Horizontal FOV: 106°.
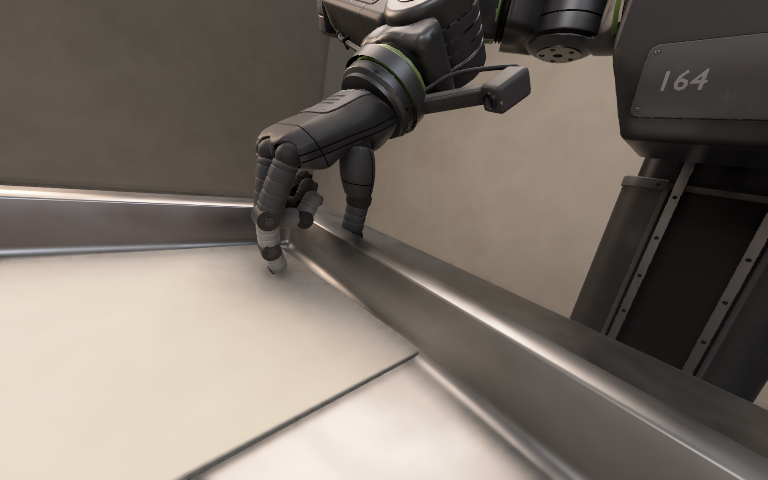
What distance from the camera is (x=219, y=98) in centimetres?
352.6

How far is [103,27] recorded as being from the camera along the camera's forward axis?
275.8 centimetres

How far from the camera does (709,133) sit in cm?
27.7

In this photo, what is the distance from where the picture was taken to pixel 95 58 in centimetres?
278.6

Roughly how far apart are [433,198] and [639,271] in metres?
2.519

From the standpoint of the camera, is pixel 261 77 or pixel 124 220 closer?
pixel 124 220

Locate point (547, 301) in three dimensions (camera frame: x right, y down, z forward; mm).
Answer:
(1221, 459, 2184)

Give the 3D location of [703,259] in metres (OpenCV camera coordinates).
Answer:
(0.433, 0.026, 0.397)

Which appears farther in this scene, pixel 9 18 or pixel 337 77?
pixel 337 77

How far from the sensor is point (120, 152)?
3.107 meters

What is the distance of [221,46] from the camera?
11.091 feet

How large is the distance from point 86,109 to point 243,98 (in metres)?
1.496

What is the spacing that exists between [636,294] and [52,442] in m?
0.604

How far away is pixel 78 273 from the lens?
148mm

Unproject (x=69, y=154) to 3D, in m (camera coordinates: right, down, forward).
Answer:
(-3.089, -0.840, 2.873)

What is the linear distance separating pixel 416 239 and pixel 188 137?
2.931m

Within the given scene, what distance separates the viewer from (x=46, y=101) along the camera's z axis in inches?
105.37

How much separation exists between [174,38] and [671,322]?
4.383 meters

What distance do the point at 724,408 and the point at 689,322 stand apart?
0.350 meters

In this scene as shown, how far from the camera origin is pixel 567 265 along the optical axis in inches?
81.82

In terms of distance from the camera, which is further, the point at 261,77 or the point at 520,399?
the point at 261,77

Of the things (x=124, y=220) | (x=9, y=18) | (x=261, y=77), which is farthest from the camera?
(x=261, y=77)

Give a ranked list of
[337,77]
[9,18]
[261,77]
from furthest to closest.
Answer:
[337,77], [261,77], [9,18]
